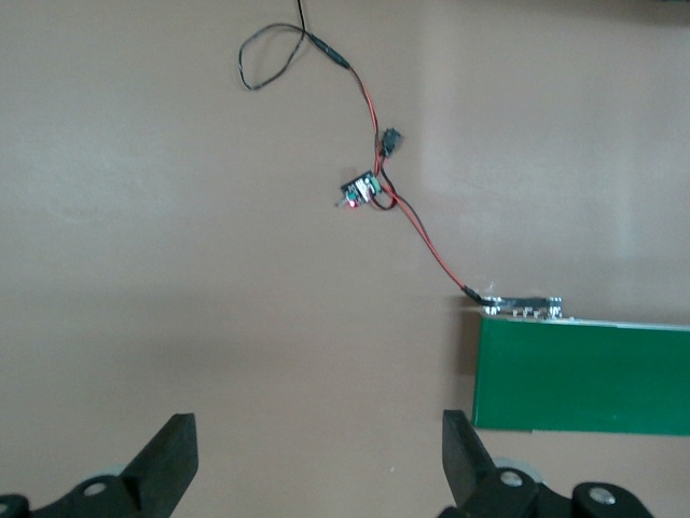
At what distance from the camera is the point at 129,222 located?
589mm

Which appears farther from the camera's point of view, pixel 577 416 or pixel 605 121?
pixel 605 121

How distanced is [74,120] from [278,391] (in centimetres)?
47.7

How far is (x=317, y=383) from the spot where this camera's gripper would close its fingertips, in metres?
0.466

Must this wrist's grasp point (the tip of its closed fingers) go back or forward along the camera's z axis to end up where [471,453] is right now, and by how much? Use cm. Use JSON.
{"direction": "back", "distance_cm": 4.6}

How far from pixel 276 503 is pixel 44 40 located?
735mm

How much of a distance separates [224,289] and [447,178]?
0.357 metres

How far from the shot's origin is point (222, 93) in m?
0.578

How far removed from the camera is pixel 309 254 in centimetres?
60.0

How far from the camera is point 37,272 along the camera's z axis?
1.932ft

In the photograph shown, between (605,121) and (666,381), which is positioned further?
(605,121)

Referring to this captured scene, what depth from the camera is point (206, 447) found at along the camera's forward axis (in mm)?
616

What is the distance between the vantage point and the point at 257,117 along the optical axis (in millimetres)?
582

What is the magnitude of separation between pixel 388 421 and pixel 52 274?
1.742 feet

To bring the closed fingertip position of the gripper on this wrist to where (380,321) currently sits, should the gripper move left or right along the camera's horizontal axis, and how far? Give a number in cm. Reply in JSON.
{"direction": "right", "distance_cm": 5.6}

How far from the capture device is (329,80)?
1.909 ft

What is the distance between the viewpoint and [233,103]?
0.580 meters

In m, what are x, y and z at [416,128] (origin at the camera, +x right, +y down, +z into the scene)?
(0.097, -0.191, 0.591)

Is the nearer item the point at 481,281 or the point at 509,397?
the point at 509,397

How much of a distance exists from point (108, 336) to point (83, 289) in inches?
2.95

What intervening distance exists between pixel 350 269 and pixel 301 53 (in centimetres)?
30.9

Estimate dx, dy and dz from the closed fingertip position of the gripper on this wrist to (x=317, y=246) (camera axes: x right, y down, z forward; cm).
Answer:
(-3.4, -8.7, 43.5)

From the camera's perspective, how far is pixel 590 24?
58.7cm

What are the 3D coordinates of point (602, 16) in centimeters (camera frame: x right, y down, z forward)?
(36.0, -35.0, 58.7)

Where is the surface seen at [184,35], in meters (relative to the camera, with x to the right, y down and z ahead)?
(-0.225, -0.315, 0.570)
